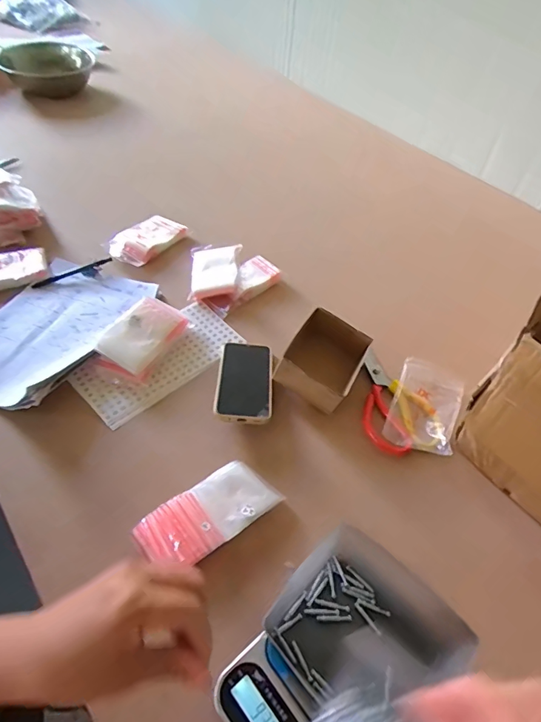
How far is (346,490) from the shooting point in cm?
58.5

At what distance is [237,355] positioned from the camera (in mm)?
681

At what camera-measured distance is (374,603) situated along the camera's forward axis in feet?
1.47

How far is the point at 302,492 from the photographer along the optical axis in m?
0.57

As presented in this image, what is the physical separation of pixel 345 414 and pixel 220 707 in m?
0.37

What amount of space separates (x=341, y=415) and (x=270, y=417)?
4.55 inches

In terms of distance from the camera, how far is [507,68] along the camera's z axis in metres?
1.02

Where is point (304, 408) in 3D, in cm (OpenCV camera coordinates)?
(5.0, 6.9, 65.3)

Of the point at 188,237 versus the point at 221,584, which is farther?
the point at 188,237

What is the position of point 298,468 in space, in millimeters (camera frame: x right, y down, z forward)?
(36, 140, 584)

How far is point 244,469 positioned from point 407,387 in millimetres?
271

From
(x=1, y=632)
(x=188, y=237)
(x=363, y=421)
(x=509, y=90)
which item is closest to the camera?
(x=1, y=632)

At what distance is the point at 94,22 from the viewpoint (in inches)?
73.02

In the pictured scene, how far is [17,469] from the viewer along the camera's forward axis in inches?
23.15

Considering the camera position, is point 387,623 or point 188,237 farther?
point 188,237

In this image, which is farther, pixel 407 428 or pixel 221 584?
pixel 407 428

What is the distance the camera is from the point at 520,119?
3.355 ft

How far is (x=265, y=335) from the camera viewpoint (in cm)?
84.7

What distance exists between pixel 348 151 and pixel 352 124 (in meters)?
0.06

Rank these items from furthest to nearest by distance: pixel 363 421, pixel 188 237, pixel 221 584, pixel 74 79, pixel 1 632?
1. pixel 74 79
2. pixel 188 237
3. pixel 363 421
4. pixel 221 584
5. pixel 1 632

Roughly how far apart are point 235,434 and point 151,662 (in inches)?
12.10

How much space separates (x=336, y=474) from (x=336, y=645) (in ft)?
0.68

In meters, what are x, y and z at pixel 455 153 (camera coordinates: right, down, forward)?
(0.481, -0.540, 1.166)
